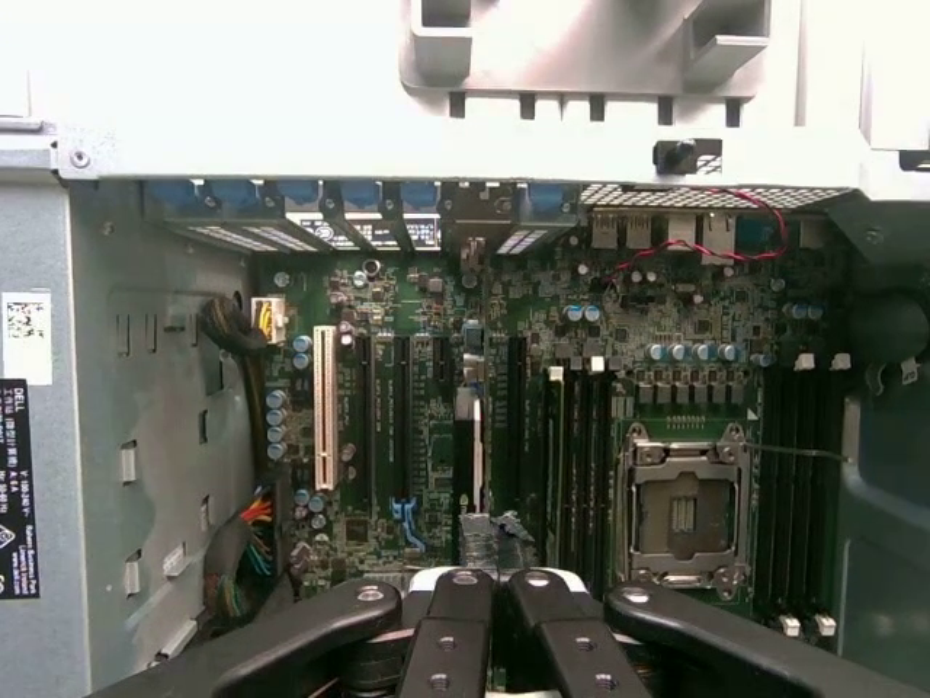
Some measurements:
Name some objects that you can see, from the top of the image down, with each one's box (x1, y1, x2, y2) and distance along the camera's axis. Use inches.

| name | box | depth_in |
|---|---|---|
| blue plastic clip | [340, 180, 379, 209] | 7.3 |
| blue plastic clip | [275, 180, 320, 205] | 7.3 |
| blue plastic clip | [527, 183, 565, 214] | 7.5 |
| green computer motherboard | [256, 228, 846, 615] | 12.4 |
| white PCI slot | [314, 326, 339, 490] | 11.7 |
| black RAM slot | [353, 336, 376, 503] | 12.2 |
| black RAM slot | [392, 337, 413, 500] | 12.1 |
| black RAM slot | [501, 337, 532, 509] | 12.4 |
| black RAM slot | [557, 371, 580, 571] | 12.4 |
| black RAM slot | [773, 372, 798, 612] | 12.7 |
| black RAM slot | [573, 374, 596, 585] | 12.2 |
| black RAM slot | [589, 377, 615, 599] | 12.4 |
| black RAM slot | [542, 378, 565, 567] | 11.7 |
| multicolored wire bundle | [240, 492, 273, 576] | 10.9 |
| blue plastic clip | [391, 497, 426, 553] | 12.1 |

